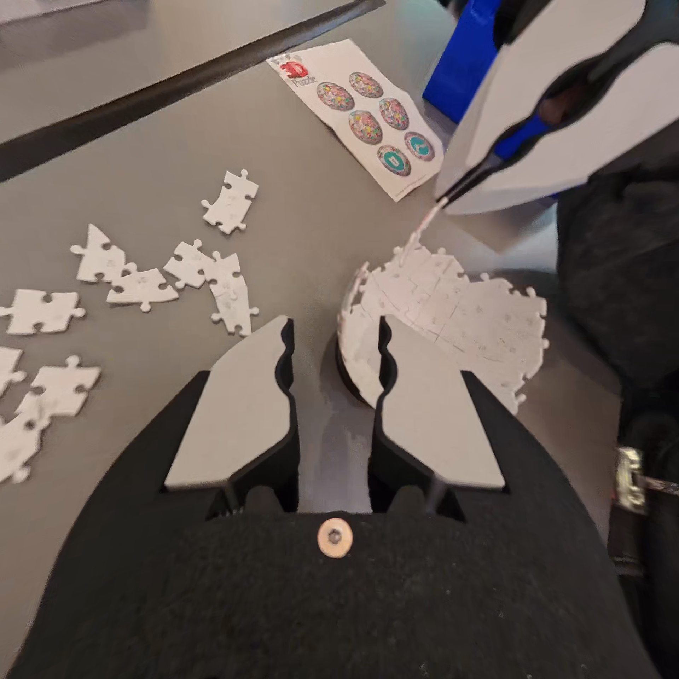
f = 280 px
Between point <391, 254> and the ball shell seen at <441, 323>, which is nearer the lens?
the ball shell seen at <441, 323>

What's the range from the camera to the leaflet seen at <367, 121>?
34.3 cm

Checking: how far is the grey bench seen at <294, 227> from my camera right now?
26.0 cm

